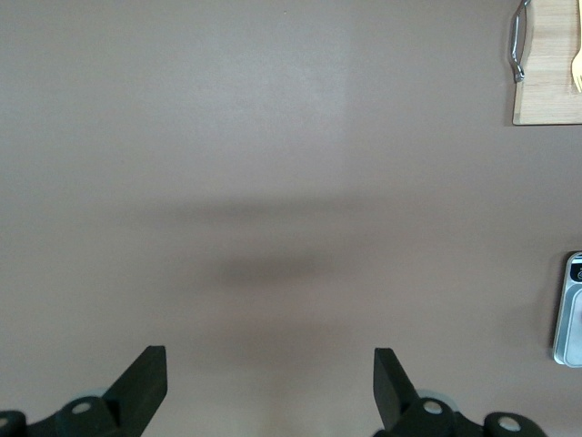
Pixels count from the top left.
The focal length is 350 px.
* **distance camera to point [531, 386]:** 62.6 cm
* **point [284, 102] observed depth:** 48.8 cm
* **point [499, 408] observed depth:** 63.2 cm
* **depth reading for point [342, 86]:** 48.8 cm
* **point [77, 239] z distance from camera:** 51.1 cm
